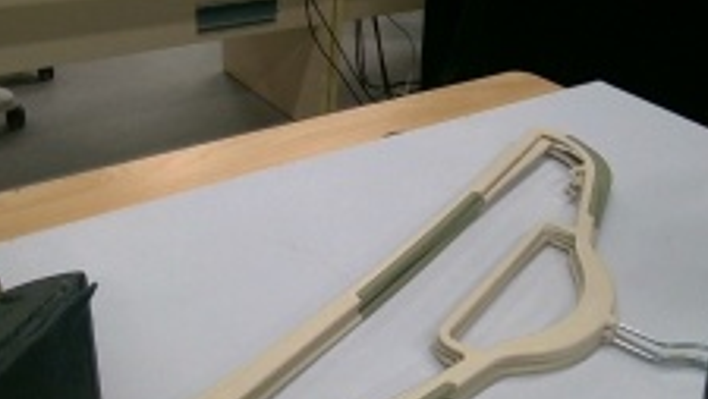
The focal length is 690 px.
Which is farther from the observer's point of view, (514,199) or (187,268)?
(514,199)

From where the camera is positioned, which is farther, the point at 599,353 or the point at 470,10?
the point at 470,10

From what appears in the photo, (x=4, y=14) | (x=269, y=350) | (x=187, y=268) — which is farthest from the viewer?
(x=4, y=14)

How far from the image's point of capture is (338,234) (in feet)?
1.499

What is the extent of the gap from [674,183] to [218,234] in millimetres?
363

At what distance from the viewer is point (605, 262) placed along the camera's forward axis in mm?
454

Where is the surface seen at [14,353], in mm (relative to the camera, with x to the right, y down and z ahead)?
(-37, 17, 71)

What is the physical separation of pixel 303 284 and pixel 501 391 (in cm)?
13.2

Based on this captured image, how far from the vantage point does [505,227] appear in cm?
48.0

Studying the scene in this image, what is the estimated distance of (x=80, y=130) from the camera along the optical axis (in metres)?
1.855

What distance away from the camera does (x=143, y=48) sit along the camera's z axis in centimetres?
153.0

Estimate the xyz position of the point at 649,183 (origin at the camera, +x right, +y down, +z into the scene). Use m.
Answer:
(0.234, -0.012, 0.552)

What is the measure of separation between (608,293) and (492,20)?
118.9cm

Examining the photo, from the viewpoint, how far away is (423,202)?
50.1 centimetres

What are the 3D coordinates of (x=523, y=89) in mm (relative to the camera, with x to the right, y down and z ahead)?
(180, -115, 745)

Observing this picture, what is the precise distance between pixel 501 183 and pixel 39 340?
473 mm

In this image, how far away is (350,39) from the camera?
1920 mm

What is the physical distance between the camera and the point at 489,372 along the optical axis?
350mm

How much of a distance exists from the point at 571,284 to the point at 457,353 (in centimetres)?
11.2

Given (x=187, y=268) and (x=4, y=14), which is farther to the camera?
(x=4, y=14)

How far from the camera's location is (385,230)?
0.465 m

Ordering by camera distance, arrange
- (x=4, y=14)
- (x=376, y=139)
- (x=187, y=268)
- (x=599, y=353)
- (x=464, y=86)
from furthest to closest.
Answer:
(x=4, y=14)
(x=464, y=86)
(x=376, y=139)
(x=187, y=268)
(x=599, y=353)
